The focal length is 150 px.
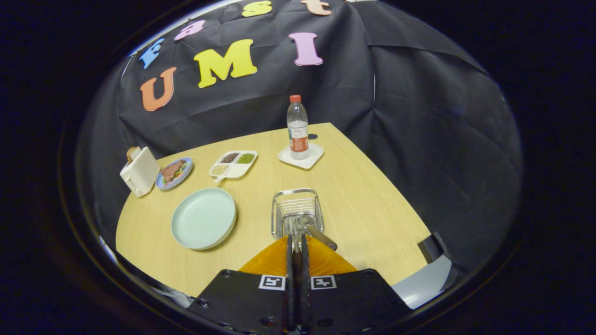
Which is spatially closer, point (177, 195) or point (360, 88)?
point (177, 195)

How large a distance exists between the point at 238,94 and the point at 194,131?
371 mm

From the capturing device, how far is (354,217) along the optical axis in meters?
0.297

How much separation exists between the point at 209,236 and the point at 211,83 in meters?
0.861

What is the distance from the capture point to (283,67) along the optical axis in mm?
635

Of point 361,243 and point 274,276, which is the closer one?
point 274,276

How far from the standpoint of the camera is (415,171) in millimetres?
671

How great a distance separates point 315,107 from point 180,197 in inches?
34.44

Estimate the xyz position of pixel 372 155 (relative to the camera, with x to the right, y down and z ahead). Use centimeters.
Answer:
(51.6, -13.5, 101.0)

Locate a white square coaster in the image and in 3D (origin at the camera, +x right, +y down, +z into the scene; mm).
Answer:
(301,156), at (-1, -54, 484)

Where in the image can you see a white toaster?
[139, 170]

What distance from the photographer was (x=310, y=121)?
89.3cm

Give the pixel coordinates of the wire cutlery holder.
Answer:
[295,211]

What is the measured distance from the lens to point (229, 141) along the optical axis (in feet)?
2.247

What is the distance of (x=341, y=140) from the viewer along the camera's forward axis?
581 millimetres

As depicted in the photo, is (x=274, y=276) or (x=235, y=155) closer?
(x=274, y=276)

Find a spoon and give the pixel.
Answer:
(318,234)

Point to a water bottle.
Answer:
(298, 128)

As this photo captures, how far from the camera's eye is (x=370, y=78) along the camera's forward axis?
69.3 centimetres

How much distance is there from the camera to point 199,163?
53.8 cm

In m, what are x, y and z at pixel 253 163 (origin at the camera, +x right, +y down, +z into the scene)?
(-0.169, -0.031, 0.508)

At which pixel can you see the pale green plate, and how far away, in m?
[203,217], 0.311 m

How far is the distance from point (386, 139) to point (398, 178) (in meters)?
0.302
